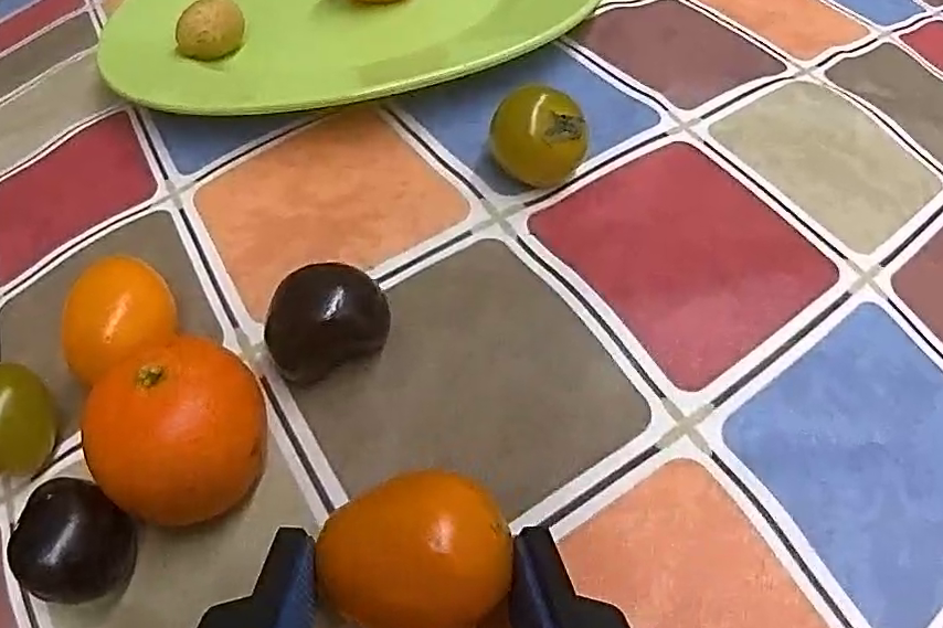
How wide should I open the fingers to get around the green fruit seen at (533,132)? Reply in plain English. I'd put it at 2.7 cm.
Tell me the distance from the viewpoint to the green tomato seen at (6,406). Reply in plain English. Around 14.0 cm.
